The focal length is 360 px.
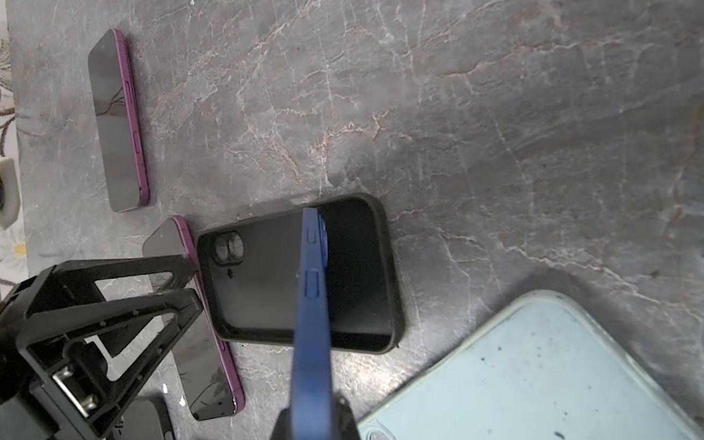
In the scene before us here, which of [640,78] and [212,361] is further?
[212,361]

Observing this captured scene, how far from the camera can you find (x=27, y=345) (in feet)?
0.487

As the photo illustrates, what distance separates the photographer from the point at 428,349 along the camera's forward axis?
173mm

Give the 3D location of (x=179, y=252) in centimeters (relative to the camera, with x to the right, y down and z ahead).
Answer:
(-13.3, 2.3, 26.9)

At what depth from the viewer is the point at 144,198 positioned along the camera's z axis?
305mm

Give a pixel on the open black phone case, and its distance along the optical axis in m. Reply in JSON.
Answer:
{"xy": [264, 292], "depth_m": 0.231}

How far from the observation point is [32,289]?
0.192 meters

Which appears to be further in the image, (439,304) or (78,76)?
(78,76)

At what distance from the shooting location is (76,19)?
365mm

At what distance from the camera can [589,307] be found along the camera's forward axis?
0.453 feet

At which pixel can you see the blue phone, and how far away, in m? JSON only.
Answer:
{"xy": [313, 358], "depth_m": 0.075}

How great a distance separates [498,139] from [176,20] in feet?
0.802

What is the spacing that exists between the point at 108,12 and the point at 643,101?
40.4 cm

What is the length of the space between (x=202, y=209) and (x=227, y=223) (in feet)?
0.102

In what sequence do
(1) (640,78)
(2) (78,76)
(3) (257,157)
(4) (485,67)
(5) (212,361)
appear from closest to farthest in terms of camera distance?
(1) (640,78)
(4) (485,67)
(3) (257,157)
(5) (212,361)
(2) (78,76)

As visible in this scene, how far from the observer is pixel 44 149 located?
0.463m

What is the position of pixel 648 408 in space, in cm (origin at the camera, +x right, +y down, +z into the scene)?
(9.6, 5.8, 13.1)

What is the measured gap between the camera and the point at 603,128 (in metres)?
0.131

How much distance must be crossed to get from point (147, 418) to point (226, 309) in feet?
0.594
